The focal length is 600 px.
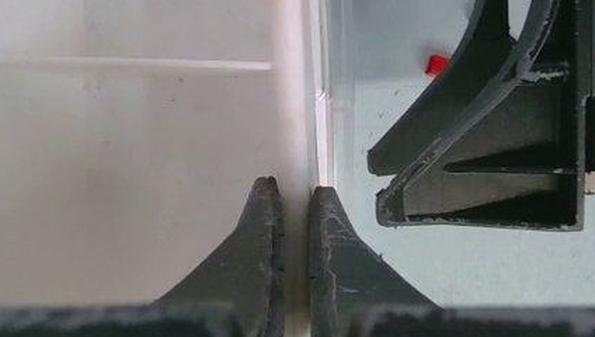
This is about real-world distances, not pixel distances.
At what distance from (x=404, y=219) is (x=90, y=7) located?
5.85 inches

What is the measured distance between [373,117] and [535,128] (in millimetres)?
170

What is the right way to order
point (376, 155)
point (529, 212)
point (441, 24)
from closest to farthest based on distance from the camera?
point (529, 212)
point (376, 155)
point (441, 24)

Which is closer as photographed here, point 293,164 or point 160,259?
point 293,164

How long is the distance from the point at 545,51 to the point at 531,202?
2.41 inches

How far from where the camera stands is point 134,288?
0.690 feet

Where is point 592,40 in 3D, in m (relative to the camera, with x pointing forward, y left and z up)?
(0.217, -0.109, 0.048)

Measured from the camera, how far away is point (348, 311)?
7.4 centimetres

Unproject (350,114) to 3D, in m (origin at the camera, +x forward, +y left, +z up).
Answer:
(0.398, -0.035, 0.036)

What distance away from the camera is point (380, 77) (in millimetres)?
399

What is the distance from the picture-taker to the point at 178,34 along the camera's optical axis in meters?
0.211

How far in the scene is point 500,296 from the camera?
0.422m

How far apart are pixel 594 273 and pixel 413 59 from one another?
202 mm

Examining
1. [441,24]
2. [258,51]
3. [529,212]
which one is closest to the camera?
[258,51]

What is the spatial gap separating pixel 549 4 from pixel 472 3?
0.197 m

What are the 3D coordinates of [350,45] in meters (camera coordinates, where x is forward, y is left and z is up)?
(0.394, -0.035, 0.082)

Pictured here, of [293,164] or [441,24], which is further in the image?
[441,24]

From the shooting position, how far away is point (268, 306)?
0.076 meters

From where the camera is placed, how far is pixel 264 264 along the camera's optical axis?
94 millimetres

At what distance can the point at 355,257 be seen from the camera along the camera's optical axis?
9.5 centimetres

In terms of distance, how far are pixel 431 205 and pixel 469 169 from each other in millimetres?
22

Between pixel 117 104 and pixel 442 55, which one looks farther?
pixel 442 55

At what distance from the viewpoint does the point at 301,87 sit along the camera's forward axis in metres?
0.131
